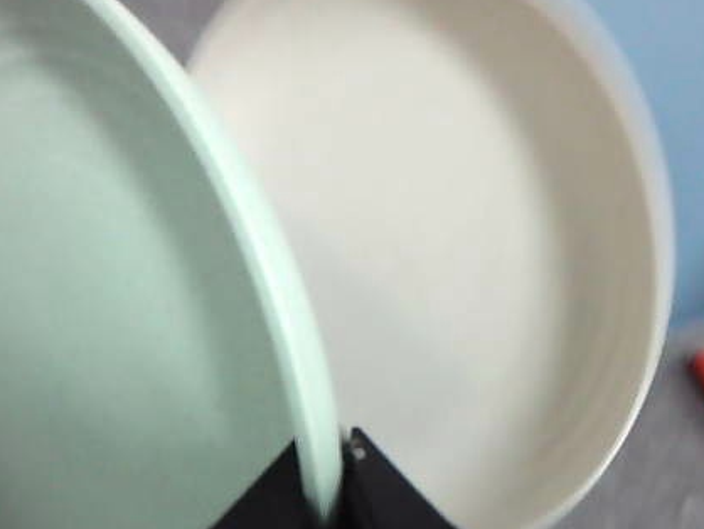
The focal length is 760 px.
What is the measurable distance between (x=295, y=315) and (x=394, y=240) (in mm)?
173

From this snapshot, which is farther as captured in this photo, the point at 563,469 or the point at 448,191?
the point at 448,191

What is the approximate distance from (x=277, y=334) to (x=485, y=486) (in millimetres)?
172

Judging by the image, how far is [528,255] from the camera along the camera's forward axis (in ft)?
0.809

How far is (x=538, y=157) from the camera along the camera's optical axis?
0.779 feet

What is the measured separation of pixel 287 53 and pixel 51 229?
13.8 cm

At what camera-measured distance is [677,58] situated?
341 mm

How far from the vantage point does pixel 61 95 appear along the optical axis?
15.8 centimetres

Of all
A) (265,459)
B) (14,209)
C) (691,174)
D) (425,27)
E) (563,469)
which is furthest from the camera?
(691,174)

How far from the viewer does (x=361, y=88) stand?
0.902 feet

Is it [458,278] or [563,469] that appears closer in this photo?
[563,469]

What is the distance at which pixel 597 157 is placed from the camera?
0.715 feet

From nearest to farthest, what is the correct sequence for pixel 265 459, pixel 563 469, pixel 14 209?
pixel 265 459 < pixel 14 209 < pixel 563 469

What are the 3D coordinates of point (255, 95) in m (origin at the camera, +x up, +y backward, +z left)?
(0.064, -0.292, 0.037)

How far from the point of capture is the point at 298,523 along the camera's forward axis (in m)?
0.096

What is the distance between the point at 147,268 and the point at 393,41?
0.472 ft

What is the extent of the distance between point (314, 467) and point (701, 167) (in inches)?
11.44

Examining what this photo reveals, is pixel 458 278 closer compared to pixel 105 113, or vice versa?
pixel 105 113

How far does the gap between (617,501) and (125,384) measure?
25.2cm

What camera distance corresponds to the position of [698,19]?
0.336 metres

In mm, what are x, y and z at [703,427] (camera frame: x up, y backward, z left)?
(-78, -367, -167)

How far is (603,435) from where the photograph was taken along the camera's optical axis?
0.740 feet

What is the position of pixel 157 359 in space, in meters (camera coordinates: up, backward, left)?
(-0.020, -0.158, 0.041)
